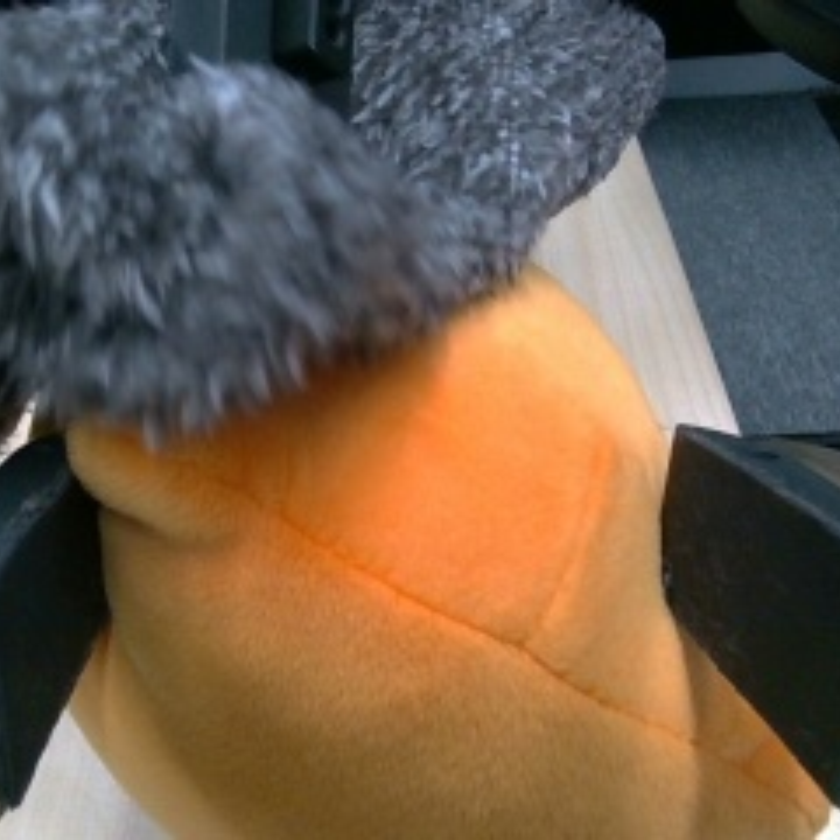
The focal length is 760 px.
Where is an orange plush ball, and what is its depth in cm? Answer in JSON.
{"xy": [404, 614], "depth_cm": 8.1}
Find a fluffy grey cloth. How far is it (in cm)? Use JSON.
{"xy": [71, 229], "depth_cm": 7.1}
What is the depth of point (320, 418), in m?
0.082
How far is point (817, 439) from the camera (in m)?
0.373
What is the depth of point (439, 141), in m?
0.100
